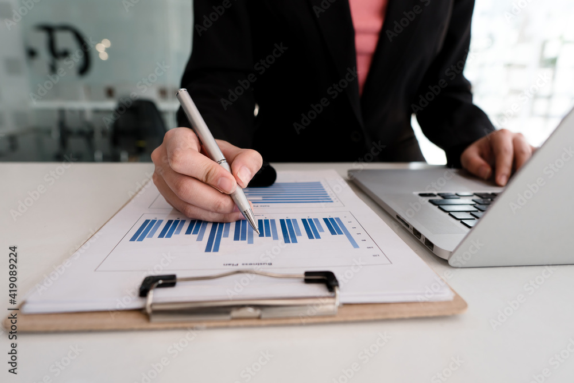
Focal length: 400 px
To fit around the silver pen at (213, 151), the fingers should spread 1.0 cm.
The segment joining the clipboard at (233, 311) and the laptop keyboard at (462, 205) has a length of 21.2 cm.
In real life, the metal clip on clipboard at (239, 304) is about 9.0 cm long.
